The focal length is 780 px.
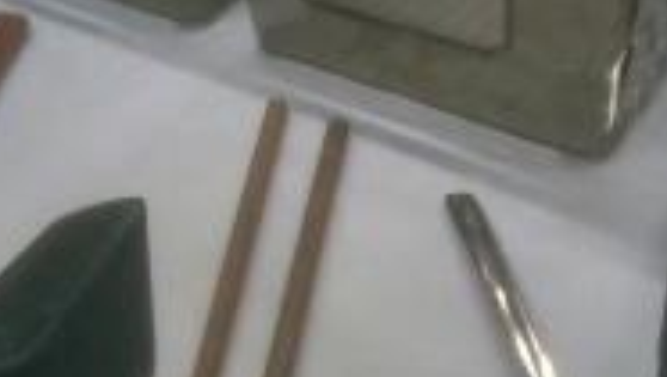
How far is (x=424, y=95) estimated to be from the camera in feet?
0.899

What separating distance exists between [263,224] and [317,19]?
0.274ft

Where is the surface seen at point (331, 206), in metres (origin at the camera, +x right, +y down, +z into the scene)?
(-0.001, 0.006, 0.250)

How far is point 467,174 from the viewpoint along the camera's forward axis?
0.253 meters

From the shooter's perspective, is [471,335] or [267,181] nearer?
[471,335]

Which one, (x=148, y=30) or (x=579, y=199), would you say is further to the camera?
(x=148, y=30)

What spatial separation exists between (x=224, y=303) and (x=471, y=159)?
0.309 feet

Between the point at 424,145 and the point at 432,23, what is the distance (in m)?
0.042

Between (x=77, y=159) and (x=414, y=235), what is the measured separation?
5.07 inches

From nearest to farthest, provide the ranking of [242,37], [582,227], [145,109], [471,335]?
[471,335] < [582,227] < [145,109] < [242,37]

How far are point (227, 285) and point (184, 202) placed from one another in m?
0.043

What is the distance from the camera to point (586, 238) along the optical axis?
227mm

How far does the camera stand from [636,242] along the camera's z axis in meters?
0.223

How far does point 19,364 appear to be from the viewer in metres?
0.064

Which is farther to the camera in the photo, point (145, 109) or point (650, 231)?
point (145, 109)

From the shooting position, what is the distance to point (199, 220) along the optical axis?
253mm

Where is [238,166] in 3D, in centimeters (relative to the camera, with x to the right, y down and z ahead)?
(-3.3, -0.7, 26.9)

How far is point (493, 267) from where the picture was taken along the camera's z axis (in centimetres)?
22.3

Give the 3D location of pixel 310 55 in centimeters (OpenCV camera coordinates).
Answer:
(-0.9, -5.1, 30.1)

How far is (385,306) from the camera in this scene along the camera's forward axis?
0.218 meters

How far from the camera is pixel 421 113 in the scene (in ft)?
0.912

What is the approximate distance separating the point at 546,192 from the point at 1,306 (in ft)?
0.642

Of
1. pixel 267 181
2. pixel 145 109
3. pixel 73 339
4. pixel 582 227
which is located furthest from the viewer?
pixel 145 109
